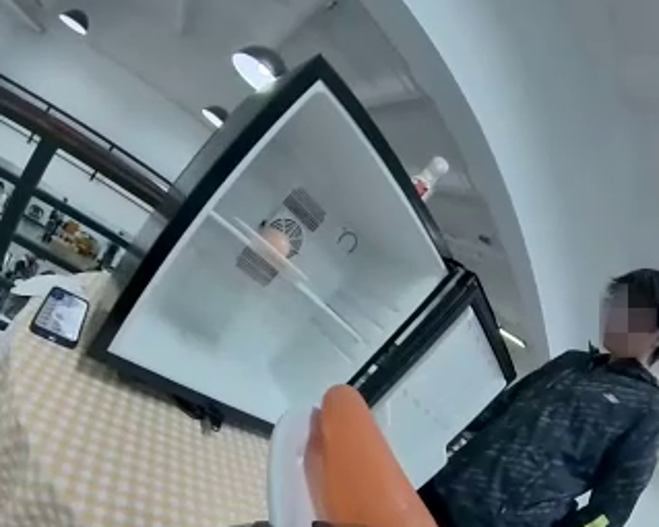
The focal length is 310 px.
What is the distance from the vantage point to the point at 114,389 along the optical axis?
1.146ft

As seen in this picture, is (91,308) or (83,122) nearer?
(91,308)

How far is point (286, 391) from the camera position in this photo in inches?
23.86

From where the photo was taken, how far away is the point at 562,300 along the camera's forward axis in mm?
2426

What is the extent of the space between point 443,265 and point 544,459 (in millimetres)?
518

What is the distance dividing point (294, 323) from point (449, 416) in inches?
16.97

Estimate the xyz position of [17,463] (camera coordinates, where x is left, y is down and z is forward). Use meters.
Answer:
(0.318, 0.177, 0.177)

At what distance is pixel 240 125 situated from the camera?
37.3 cm

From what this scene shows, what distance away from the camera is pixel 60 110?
364.1 centimetres

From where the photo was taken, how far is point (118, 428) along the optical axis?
292 mm

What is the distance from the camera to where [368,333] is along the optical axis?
577 mm

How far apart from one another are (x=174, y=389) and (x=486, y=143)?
1.750m

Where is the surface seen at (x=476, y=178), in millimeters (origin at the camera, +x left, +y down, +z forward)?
(-854, -526, 1857)

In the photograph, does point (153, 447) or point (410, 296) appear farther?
point (410, 296)

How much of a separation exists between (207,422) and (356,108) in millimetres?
507

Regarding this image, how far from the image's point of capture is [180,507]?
0.251 m

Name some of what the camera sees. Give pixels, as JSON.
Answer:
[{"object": "carrot", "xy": [364, 472]}]

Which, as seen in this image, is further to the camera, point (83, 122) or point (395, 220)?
point (83, 122)
